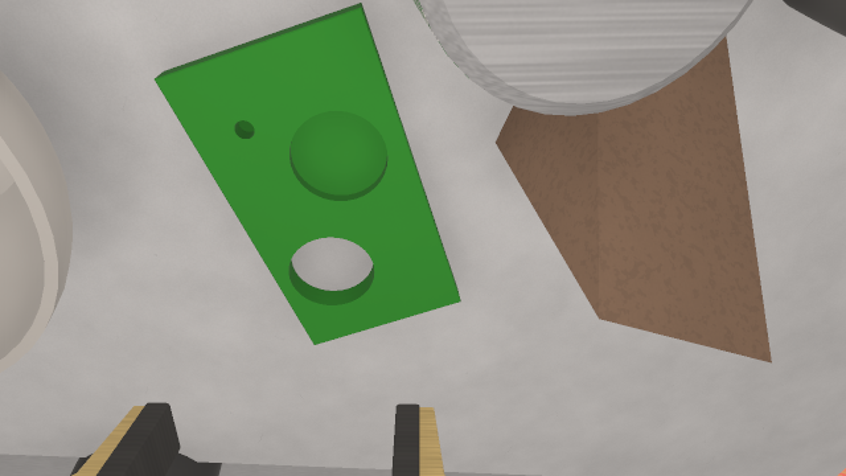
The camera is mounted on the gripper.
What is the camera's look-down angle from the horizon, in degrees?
56°

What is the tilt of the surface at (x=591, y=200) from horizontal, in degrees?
89°

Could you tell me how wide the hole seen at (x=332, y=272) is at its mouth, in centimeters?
4 cm

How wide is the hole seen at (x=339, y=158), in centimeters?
4 cm

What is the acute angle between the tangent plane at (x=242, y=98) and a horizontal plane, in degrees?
0°

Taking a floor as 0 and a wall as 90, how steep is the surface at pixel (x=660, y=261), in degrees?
54°

